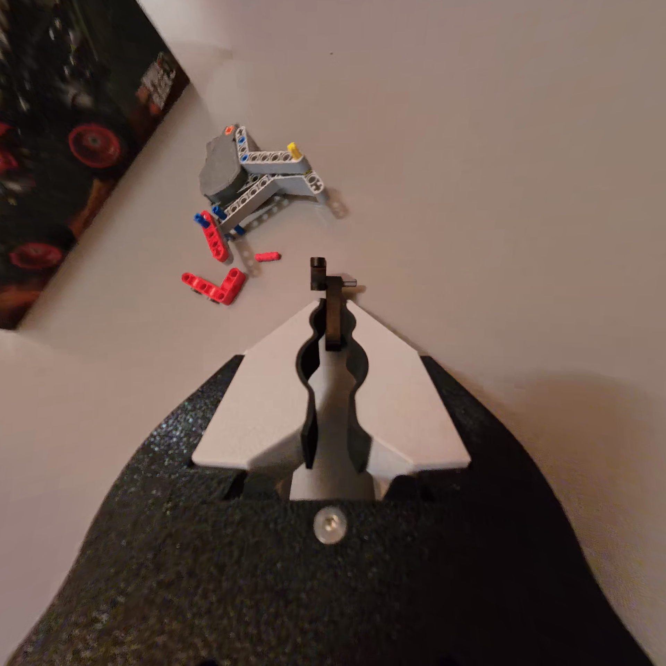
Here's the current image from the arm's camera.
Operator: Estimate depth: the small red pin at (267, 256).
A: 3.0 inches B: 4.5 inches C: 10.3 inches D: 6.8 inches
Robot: D
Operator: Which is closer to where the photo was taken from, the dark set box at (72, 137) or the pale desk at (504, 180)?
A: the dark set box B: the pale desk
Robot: B
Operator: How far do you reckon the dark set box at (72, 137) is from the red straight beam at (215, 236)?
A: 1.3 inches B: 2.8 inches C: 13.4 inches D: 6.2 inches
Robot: D
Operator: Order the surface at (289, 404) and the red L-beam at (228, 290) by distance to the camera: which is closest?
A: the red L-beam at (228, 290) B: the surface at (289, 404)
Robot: B
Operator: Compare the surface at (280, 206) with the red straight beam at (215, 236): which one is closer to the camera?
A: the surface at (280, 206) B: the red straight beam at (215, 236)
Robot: B
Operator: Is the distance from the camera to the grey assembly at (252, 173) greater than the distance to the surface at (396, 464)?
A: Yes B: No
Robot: A
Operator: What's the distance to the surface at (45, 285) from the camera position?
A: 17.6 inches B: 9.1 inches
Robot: B
